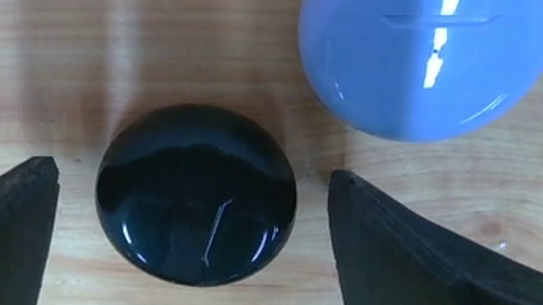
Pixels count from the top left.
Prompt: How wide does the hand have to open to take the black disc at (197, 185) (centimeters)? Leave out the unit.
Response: 4.7

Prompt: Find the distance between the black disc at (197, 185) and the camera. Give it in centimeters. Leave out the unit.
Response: 13.3

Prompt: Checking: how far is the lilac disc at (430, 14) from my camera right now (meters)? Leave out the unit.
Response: 0.110

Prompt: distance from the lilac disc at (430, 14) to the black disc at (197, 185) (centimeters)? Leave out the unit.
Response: 6.1

